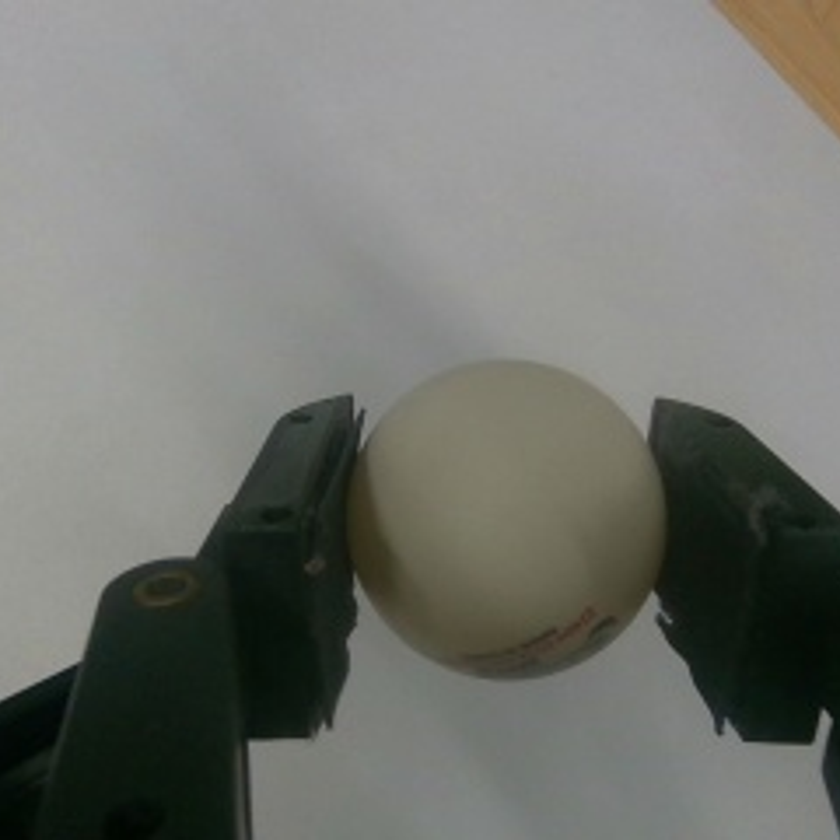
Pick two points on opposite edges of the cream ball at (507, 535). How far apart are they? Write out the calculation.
Physical span ≈ 3.2 cm
Endpoints: (507, 362), (507, 677)
Span in the image = 677 − 362 = 315 px
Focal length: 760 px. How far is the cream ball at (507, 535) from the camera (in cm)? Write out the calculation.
Distance = focal length × physical span / span in the image = 760 × 3.2 / 315 = 7.7 cm
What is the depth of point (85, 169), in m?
0.24
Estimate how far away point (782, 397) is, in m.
0.28
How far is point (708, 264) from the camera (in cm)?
28.4
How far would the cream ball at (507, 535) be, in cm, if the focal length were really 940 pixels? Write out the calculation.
Distance = focal length × physical span / span in the image = 940 × 3.2 / 315 = 9.5 cm
